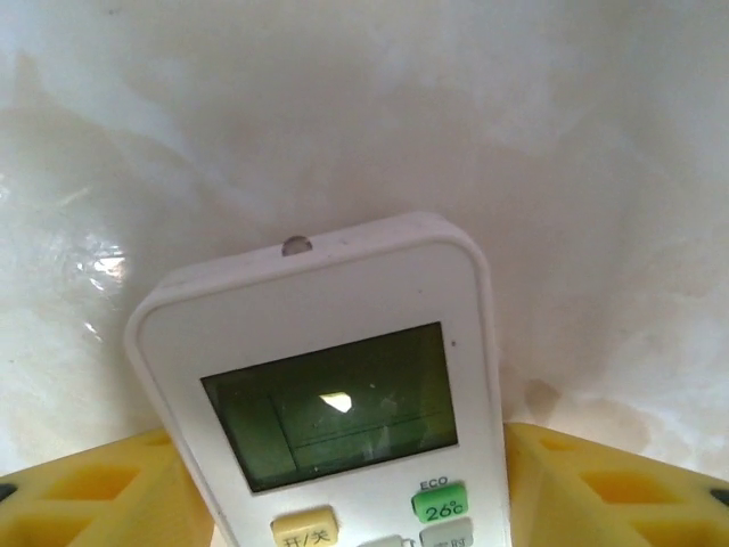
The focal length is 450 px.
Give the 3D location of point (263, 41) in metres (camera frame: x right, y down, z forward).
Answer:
(-0.014, -0.035, 0.065)

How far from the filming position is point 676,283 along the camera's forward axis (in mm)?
90

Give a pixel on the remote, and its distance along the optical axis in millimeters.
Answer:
[330, 377], 71 millimeters

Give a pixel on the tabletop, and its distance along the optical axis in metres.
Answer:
(365,125), 0.072 metres

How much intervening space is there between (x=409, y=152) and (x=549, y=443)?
0.06m

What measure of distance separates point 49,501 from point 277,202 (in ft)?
0.17

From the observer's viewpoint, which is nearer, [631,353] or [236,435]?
[236,435]

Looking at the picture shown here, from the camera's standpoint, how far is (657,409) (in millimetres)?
103

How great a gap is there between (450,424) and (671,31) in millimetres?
73

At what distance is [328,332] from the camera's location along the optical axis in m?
0.07

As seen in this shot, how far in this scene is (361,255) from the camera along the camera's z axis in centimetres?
6.4

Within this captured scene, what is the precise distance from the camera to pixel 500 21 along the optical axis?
6.7 cm

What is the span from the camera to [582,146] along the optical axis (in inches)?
3.01

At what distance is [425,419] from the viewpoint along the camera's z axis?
0.08 m

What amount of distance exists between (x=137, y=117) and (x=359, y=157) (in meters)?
0.04

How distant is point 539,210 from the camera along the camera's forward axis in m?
0.08

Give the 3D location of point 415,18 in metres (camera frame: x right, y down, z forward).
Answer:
(0.009, -0.038, 0.066)

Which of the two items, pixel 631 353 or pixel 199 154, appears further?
pixel 631 353
